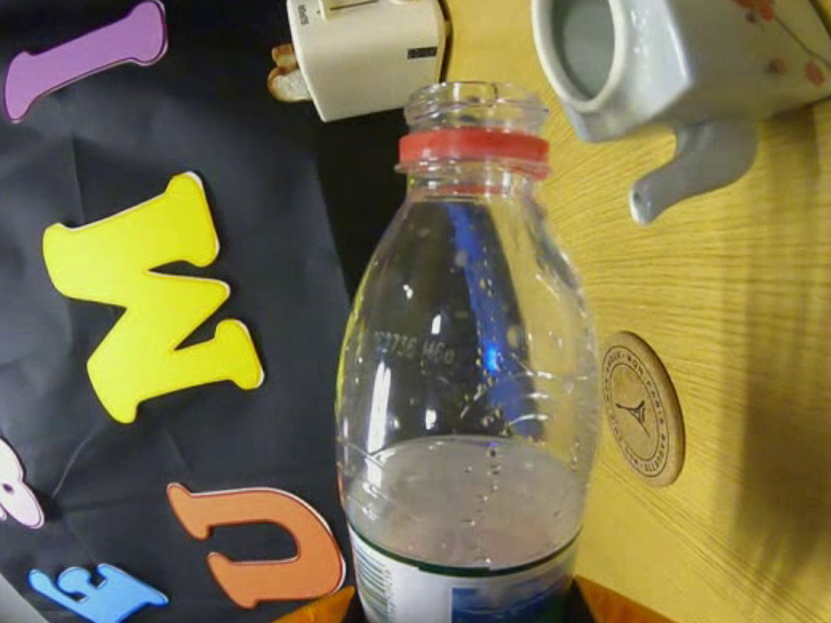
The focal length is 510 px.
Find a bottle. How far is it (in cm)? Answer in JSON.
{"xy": [468, 399], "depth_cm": 9.3}
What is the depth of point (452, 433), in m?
0.094
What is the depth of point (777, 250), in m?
0.155
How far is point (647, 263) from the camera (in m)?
0.246
